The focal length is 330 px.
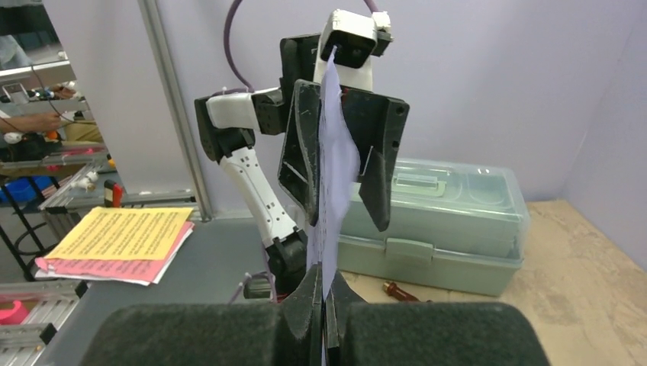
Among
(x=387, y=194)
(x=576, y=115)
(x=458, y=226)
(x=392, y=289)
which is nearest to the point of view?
(x=387, y=194)

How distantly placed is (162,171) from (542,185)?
1115 millimetres

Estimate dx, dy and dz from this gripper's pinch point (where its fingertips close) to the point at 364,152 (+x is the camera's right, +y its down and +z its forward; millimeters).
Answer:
(37, -70, 181)

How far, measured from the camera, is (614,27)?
0.734 meters

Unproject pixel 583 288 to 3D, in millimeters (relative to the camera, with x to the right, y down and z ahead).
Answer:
(537, 215, 691)

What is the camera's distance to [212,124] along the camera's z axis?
602 mm

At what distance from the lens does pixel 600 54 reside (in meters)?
0.765

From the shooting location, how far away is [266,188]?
25.50 inches

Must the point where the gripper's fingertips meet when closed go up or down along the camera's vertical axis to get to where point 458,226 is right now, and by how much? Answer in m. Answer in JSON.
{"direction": "down", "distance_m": 0.037}

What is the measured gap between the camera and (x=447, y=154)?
897mm

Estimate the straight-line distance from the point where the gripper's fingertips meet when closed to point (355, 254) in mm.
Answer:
567

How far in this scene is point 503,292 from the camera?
0.689 metres

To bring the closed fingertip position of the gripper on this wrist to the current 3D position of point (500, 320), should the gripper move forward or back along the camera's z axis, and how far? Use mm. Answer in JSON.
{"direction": "back", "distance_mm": 113}

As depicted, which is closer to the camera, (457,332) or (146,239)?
(457,332)

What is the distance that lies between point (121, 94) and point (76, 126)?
3.221 feet

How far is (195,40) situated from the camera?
28.86 inches

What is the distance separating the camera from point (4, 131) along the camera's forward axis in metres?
1.318

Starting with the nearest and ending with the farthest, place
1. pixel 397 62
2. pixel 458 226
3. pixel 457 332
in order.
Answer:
pixel 457 332 → pixel 458 226 → pixel 397 62

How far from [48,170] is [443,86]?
5.140ft

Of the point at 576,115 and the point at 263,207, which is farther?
the point at 576,115

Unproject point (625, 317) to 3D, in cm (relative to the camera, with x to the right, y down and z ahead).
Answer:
(57.0, 25.2, 63.1)

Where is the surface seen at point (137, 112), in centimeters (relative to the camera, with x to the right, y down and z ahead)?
(-50.4, -19.6, 86.5)

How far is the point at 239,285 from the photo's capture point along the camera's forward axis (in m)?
0.730

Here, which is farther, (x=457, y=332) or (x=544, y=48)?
(x=544, y=48)

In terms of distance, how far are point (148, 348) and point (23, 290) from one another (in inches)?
37.38

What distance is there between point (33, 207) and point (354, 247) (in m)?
2.504

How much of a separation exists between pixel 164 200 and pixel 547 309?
110.2 cm
